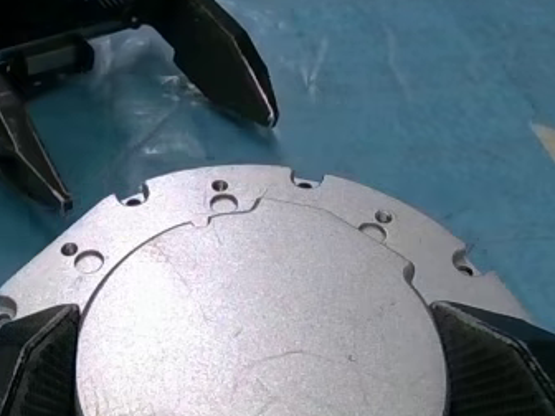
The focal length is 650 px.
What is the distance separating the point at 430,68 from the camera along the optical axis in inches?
10.78

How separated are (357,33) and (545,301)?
154 mm

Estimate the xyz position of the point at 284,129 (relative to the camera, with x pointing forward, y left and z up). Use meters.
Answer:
(0.234, -0.002, 0.027)

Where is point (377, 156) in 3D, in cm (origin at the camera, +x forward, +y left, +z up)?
(22.7, -3.3, 1.7)

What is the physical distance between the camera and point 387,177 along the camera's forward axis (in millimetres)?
219

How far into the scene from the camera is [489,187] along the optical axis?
0.219 metres

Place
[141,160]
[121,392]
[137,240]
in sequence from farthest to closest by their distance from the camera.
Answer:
[141,160]
[137,240]
[121,392]

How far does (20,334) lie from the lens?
0.271 feet

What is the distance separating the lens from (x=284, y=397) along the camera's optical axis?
0.088m

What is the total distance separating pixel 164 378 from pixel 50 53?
0.170 m

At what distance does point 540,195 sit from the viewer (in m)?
0.217

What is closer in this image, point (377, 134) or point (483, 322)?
point (483, 322)

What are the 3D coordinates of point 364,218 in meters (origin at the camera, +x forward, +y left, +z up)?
(0.123, -0.016, -0.002)

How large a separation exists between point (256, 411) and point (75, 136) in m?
0.161

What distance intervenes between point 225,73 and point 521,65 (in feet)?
0.421

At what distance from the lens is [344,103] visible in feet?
0.823

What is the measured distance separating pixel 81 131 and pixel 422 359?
165 mm

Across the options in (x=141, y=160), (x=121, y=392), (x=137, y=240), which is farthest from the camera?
(x=141, y=160)

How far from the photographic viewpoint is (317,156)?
0.225 meters

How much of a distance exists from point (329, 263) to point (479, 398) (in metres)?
0.031

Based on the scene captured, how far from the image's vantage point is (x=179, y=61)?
23.9cm

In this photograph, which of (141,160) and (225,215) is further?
(141,160)
